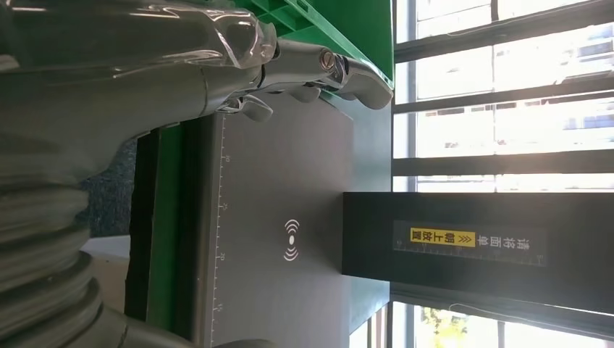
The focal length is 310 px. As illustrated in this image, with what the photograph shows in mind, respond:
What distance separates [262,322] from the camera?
322 mm

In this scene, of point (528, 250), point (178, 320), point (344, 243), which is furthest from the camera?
point (344, 243)

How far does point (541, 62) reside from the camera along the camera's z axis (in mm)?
2617

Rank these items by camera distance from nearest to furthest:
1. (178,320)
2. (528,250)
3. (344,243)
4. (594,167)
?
1. (178,320)
2. (528,250)
3. (344,243)
4. (594,167)

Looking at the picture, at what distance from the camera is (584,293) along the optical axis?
328 mm

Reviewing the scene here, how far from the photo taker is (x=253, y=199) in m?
0.32

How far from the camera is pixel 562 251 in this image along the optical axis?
1.117 ft

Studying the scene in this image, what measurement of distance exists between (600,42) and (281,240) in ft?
10.78

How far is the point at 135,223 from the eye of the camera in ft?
0.85

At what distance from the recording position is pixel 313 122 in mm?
430

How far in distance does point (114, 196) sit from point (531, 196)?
97.8cm

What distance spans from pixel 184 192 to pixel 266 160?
9.5cm

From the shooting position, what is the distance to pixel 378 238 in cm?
45.9

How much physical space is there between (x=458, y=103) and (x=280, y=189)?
3084 millimetres

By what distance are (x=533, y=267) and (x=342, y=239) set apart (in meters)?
0.25

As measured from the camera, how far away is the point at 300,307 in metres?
0.39

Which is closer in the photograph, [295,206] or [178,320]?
[178,320]

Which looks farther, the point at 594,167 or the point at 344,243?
the point at 594,167

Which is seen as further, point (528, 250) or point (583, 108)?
point (583, 108)

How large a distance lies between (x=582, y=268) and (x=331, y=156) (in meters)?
0.32

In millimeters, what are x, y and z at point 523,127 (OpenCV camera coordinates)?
(1874, -428, 2698)

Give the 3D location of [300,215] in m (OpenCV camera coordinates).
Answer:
(-0.011, 0.049, 0.393)

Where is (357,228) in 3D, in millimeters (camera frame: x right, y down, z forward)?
(75, 80, 481)
